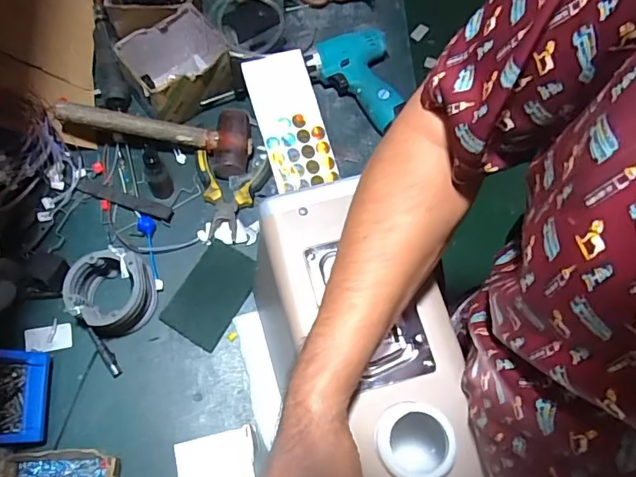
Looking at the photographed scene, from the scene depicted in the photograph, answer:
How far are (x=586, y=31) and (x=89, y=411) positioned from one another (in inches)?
25.25

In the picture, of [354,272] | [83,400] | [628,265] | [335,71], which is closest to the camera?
[628,265]

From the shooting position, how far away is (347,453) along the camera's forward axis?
1.110 ft

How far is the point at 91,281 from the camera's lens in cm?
66.5

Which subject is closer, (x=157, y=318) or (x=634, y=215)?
(x=634, y=215)

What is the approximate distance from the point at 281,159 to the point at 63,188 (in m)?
0.334

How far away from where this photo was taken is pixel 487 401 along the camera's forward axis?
0.340 meters

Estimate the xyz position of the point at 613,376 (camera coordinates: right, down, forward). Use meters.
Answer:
(0.125, 0.060, 0.220)

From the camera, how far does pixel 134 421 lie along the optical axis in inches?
24.16

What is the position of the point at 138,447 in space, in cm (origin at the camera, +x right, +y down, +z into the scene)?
(-23.7, 27.5, 60.2)

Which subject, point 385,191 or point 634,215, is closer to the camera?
point 634,215

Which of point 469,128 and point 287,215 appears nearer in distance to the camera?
point 469,128

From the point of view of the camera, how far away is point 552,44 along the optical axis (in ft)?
0.871

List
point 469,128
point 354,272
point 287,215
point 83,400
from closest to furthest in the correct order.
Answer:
point 469,128
point 354,272
point 287,215
point 83,400

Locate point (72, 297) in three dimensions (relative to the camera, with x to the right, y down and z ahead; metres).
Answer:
(-0.318, 0.076, 0.597)

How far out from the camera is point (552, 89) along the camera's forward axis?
0.275m

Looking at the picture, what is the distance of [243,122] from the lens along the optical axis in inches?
29.54

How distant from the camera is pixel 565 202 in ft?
0.765

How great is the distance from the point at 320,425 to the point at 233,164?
0.471 meters

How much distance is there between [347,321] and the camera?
345 mm

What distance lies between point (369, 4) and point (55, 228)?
25.73 inches

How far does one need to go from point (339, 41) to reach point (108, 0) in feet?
1.173

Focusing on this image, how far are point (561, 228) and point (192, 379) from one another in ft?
1.772
